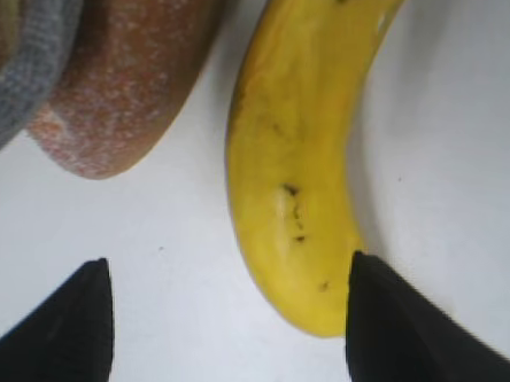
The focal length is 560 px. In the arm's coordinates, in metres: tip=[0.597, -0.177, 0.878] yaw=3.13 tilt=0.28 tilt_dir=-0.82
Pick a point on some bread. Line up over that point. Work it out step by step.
Bread: at (149, 39)
Spot straight below the gripper: (257, 225)
Offset right in the picture ~ -0.026 m
Offset up in the picture ~ 0.055 m
Picture right, in the arm's axes = (cos(yaw), sin(yaw)) = (cos(3.13), sin(3.13)) = (-1.000, 0.012)
Picture up, in the arm's axes = (-sin(yaw), cos(yaw)) = (-0.012, -1.000)
Move = offset right * picture right + offset up * picture up = -0.026 * (-1.000, 0.012) + 0.055 * (-0.012, -1.000) = (0.025, -0.055) m
Target = tip + move = (0.597, -0.177) + (0.025, -0.055) = (0.622, -0.232) m
Length of the move = sqrt(0.025**2 + (-0.055)**2) = 0.060 m
Lined up before moving (within 0.02 m)? 0.060 >= 0.02, so no
